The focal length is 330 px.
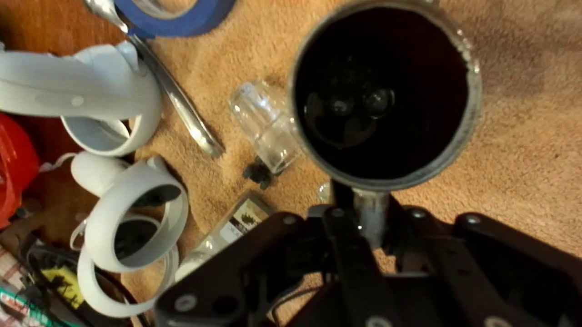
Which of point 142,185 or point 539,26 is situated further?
point 142,185

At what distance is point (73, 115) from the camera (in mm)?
242

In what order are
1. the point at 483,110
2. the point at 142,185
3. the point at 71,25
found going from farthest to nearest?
the point at 71,25 > the point at 142,185 > the point at 483,110

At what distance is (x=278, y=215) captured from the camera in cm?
12.2

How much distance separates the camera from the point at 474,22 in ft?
0.72

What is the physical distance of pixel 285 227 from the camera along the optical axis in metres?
0.12

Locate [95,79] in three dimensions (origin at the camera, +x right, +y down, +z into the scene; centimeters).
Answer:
(-14.4, -6.2, 24.2)

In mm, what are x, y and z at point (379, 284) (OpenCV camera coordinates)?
(21, 29, 82)

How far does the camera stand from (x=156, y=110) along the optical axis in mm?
293

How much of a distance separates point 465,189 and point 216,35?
0.763ft

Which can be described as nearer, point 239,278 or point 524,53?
point 239,278

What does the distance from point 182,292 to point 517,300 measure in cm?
10.2

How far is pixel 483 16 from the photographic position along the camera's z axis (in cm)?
21.8

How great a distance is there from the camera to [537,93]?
22.7cm

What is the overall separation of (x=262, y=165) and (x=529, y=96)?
0.670 feet

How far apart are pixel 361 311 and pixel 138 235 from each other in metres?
0.32

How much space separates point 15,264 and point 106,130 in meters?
0.28

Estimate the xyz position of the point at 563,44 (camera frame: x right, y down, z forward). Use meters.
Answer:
(0.172, -0.077, 0.213)

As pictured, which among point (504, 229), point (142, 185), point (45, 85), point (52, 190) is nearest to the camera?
point (504, 229)

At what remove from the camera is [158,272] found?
377 mm

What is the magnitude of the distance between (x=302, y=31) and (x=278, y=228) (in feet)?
0.60

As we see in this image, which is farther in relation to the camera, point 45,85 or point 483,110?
point 483,110

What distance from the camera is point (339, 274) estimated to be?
0.286 feet
